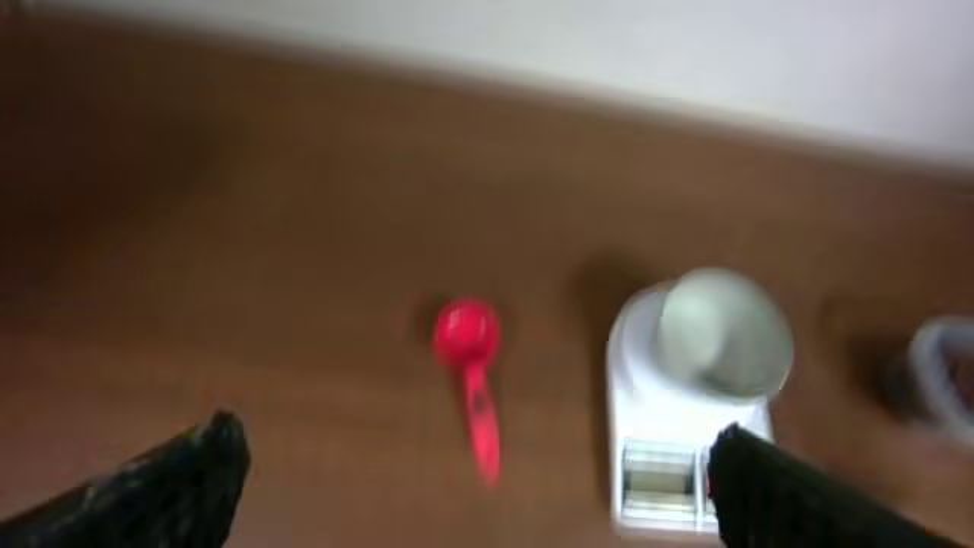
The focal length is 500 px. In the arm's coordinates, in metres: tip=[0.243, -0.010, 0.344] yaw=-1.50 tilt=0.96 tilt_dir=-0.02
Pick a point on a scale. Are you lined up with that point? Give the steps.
Scale: pixel (667, 413)
Spot straight below the gripper: (425, 521)
Error right in the picture ≈ 0.209 m
Error up in the picture ≈ 0.089 m
Picture right, in the arm's axes = (cos(yaw), sin(yaw)) = (cos(-1.50), sin(-1.50)) = (0.071, -0.997)
Picture up, in the arm's axes = (-sin(yaw), cos(yaw)) = (0.997, 0.071)
Move = error right × picture right + error up × picture up = 0.209 × (0.071, -0.997) + 0.089 × (0.997, 0.071) = (0.104, -0.202) m
New position = tip + move = (0.243, -0.010) + (0.104, -0.202) = (0.347, -0.212) m
Distance to move = √(0.104² + (-0.202)²) = 0.227 m
Lined up (within 0.02 m)? 0.227 ≥ 0.02, so no
